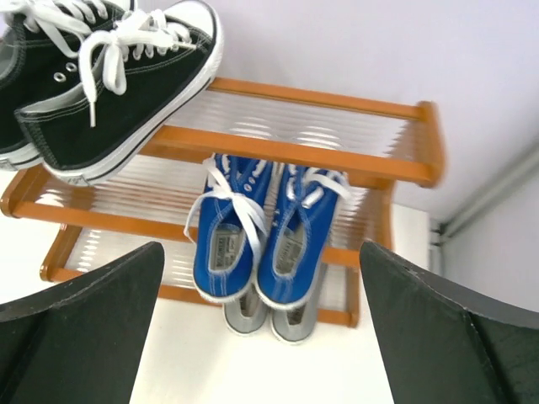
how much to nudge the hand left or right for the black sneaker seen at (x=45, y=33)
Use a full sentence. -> The sideways correction needed to align the end effector with the black sneaker seen at (x=45, y=33) is 18.9 centimetres to the left.
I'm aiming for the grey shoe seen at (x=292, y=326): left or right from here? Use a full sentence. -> To bring the tool in line with the grey shoe seen at (x=292, y=326), nudge it right.
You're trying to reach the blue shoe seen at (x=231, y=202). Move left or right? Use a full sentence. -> Relative to the gripper, the blue shoe seen at (x=231, y=202) is on the left.
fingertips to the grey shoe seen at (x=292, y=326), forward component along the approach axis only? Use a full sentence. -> Projected onto the approach axis, the distance from the fingertips to the grey shoe seen at (x=292, y=326) comes to 7.1 centimetres.
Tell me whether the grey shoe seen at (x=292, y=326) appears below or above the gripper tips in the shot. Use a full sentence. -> The grey shoe seen at (x=292, y=326) appears below the gripper tips in the shot.
